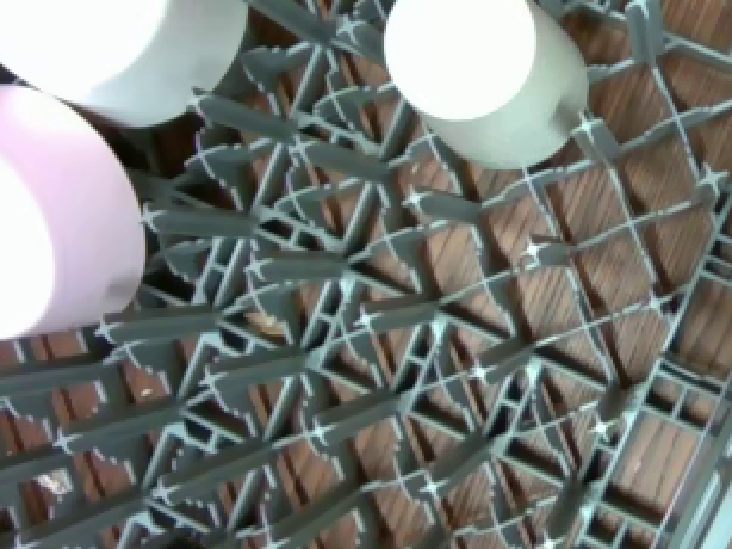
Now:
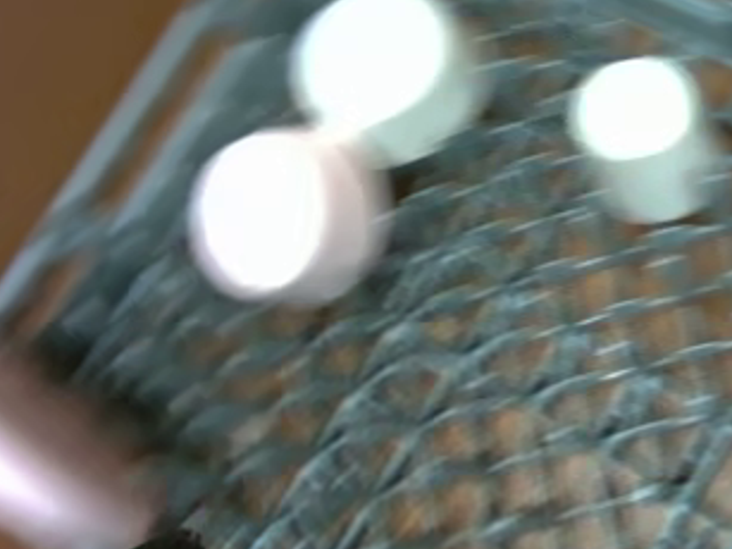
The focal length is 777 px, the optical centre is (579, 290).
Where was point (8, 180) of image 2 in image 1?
out of view
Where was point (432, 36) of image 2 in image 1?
out of view
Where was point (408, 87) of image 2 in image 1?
[138, 23]
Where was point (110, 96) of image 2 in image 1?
out of view
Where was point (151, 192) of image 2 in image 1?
out of view
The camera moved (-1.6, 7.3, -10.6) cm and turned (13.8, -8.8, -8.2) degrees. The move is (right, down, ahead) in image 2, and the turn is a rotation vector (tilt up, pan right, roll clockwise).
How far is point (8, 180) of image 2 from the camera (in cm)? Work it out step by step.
Match in image 1: out of view, so can't triangulate
Depth ≈ 56.7 cm
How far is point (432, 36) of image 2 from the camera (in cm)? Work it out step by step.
Match in image 1: out of view, so can't triangulate
Depth ≈ 47.6 cm
